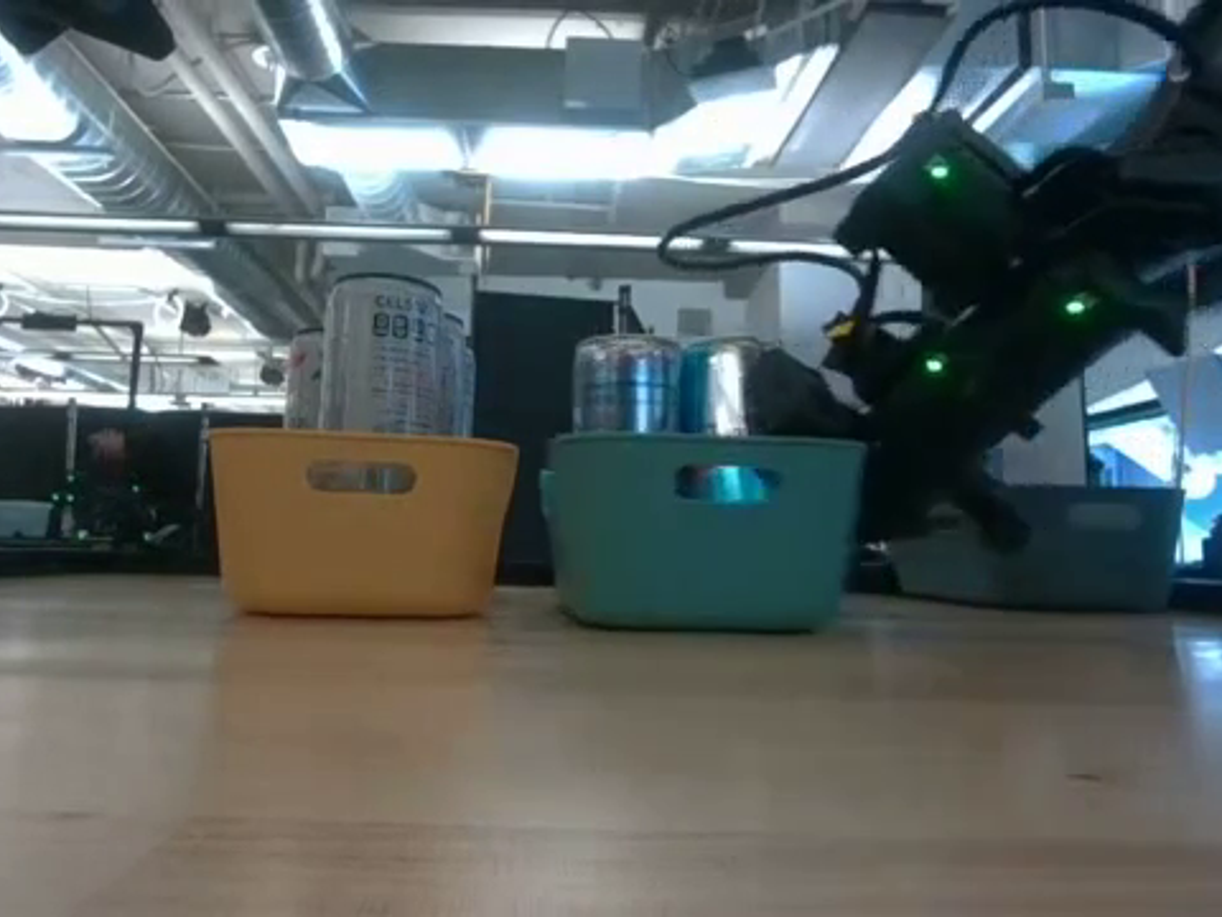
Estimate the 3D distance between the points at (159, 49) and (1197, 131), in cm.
44.1
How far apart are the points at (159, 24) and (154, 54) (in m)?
0.012
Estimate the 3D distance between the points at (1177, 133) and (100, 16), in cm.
45.2
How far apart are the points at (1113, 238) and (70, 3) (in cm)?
45.6
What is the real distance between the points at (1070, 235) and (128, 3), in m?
0.434
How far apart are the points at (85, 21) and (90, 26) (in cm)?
0.4
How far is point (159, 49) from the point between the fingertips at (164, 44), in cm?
0.5
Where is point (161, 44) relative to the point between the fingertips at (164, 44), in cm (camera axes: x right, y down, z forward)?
0.1, 0.2, -0.5
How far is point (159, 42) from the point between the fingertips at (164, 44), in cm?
0.6
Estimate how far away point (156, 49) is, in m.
0.339
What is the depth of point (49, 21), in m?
0.408
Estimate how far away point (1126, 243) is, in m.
0.374
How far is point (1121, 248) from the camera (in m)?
0.379
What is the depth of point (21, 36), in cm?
39.2
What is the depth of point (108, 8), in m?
0.328
